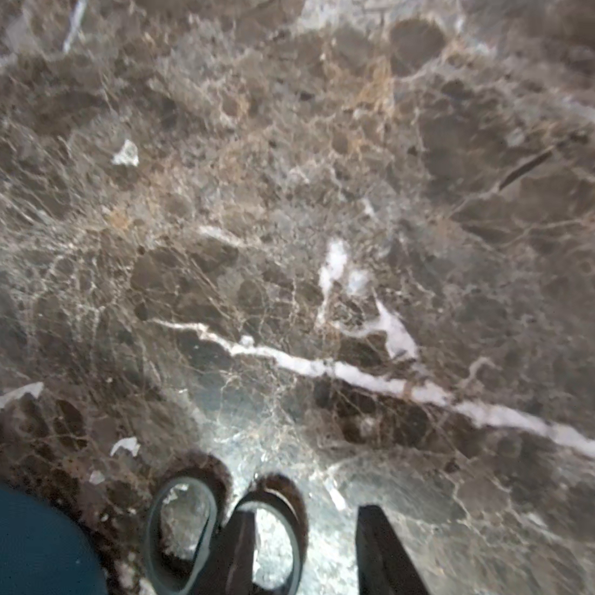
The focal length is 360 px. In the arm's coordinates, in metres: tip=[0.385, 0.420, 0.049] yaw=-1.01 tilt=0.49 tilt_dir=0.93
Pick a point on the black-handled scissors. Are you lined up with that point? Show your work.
Black-handled scissors: at (170, 574)
Where the gripper would land: (317, 481)
Gap right in the image ≈ -0.055 m
Gap up in the image ≈ -0.037 m
Image right, in the arm's axes = (cos(yaw), sin(yaw)) = (cos(-1.01), sin(-1.01)) = (0.532, -0.847)
Image up, in the arm's axes = (-sin(yaw), cos(yaw)) = (0.847, 0.532)
Move = gap right × image right + gap up × image up = -0.055 × (0.532, -0.847) + (-0.037) × (0.847, 0.532) = (-0.061, 0.027) m
New position = tip + move = (0.385, 0.420) + (-0.061, 0.027) = (0.324, 0.447) m
Length of the move = √((-0.061)² + 0.027²) = 0.067 m
Lined up (within 0.02 m)? 0.067 ≥ 0.02, so no
